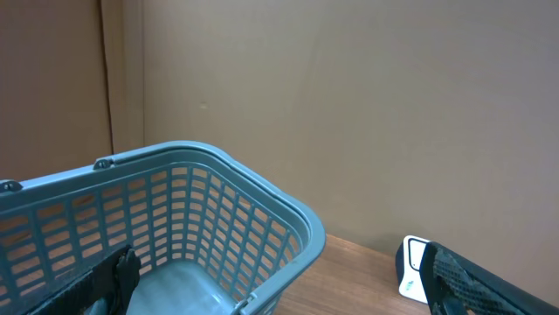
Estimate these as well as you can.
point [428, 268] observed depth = 0.090 m.
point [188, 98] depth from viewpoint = 0.747 m.
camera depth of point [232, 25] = 0.639 m.
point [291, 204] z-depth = 0.384 m.
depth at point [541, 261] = 0.658 m.
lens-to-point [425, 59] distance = 0.561 m.
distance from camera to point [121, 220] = 0.434 m.
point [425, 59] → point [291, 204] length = 0.418 m.
